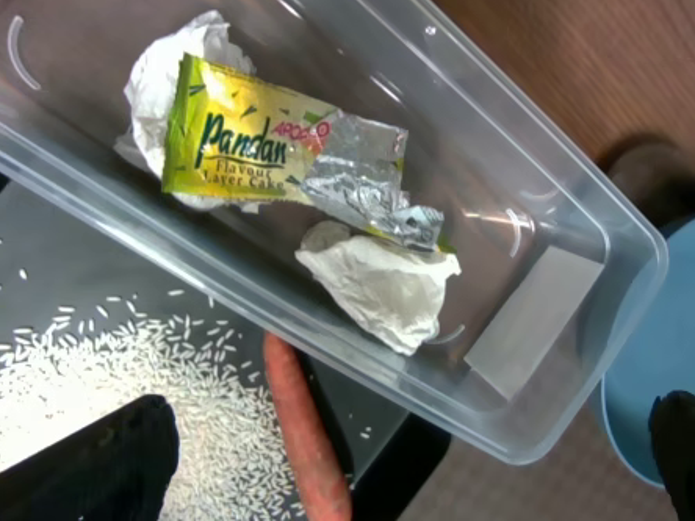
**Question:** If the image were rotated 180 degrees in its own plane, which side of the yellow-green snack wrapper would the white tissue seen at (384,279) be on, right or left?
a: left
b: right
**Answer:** a

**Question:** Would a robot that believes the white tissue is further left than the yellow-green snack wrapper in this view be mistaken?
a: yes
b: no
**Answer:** a

